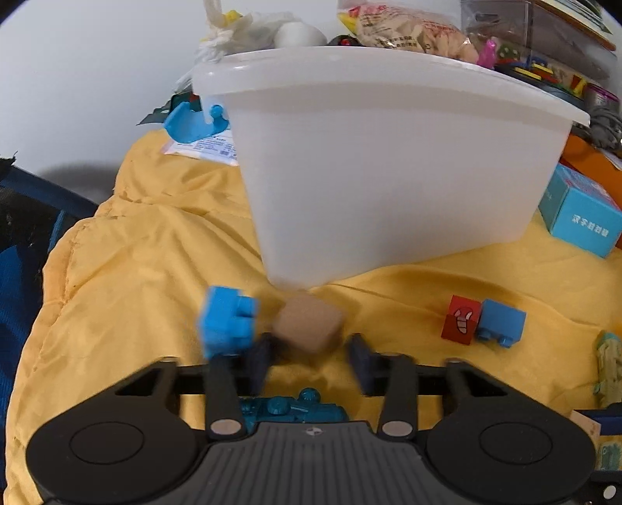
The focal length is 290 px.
Quick sanity check: the point at (x=376, y=112) more than 8 cm out from the camera?
Yes.
dist the blue brick at (x=228, y=324) to the point at (x=345, y=233)? Reply in plain English.
About 8.3 cm.
I'd like to know the distance between the point at (x=168, y=324) and the point at (x=346, y=147). Reply in plain English.
Roughly 13.7 cm in a straight line.
So how far away from us is the blue brick at (x=228, y=324) in this picture? Reply in plain English.
About 10.6 cm.
